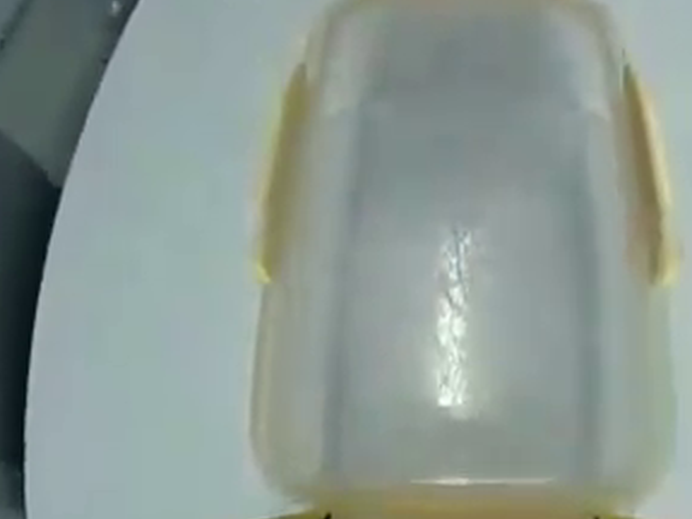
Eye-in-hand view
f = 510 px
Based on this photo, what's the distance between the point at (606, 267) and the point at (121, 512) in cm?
24.4cm.
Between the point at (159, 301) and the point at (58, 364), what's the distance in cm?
7.7cm.
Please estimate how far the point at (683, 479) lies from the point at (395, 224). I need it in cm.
15.7cm.
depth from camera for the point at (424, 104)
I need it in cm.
20.5cm.
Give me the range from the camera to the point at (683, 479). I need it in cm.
16.0cm.
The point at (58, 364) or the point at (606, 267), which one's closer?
The point at (606, 267).
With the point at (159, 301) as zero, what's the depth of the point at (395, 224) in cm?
-5.4cm.
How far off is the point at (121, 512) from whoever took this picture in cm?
21.1cm.
